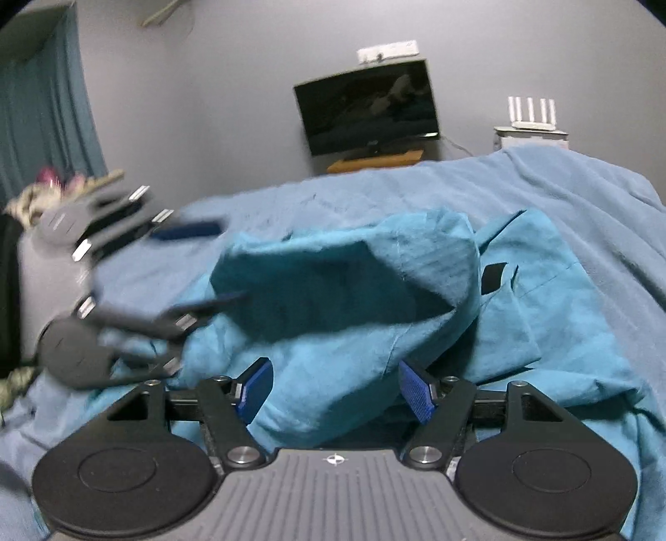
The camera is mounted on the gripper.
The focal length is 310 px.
Query: Determine the additional camera distance of the spot at (252, 140) over the pale blue bedsheet at (562, 191). (in cm)
Result: 155
Query: Report the point-to-point distance between the pale blue bedsheet at (562, 191) and the spot at (510, 403). (in cm)
Result: 67
Query: Which one is farther, camera-wise: the spot at (270, 32) or the spot at (162, 223)?
Result: spot at (270, 32)
